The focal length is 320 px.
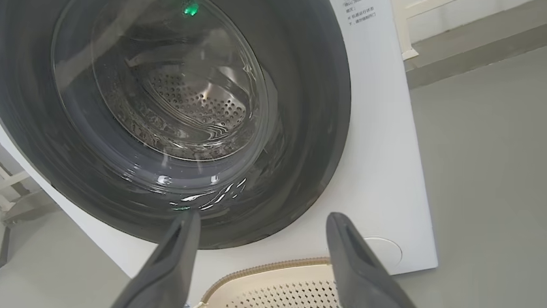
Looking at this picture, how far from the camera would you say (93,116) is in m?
0.481

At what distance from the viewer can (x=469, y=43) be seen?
117.0 centimetres

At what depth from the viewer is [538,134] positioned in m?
0.772

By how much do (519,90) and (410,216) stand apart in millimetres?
702

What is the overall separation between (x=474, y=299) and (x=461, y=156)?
0.401 metres

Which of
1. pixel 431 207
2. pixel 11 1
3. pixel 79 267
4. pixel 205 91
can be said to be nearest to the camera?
pixel 11 1

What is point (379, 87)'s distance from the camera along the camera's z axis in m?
0.405

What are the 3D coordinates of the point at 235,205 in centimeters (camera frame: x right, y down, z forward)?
(-5.7, 7.7, 47.4)

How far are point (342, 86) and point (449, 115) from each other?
2.508 ft

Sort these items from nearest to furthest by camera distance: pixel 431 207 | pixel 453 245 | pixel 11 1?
pixel 11 1 → pixel 453 245 → pixel 431 207

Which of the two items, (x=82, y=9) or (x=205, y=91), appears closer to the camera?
(x=82, y=9)

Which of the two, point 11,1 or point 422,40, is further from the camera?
point 422,40

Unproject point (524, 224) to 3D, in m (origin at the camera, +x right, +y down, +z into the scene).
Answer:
(0.454, 0.127, 0.587)

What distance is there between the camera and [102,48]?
42.6 centimetres

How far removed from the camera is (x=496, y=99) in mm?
955

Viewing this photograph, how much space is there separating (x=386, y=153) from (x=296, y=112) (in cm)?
14.6

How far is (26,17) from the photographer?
0.368m

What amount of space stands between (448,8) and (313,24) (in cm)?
120.9

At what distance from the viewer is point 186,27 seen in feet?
1.322

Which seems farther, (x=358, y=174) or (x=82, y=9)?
(x=358, y=174)

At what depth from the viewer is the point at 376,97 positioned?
0.410 metres

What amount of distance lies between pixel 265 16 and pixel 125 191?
34.2cm

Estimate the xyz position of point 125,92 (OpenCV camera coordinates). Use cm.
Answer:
(-21.8, -9.0, 47.2)
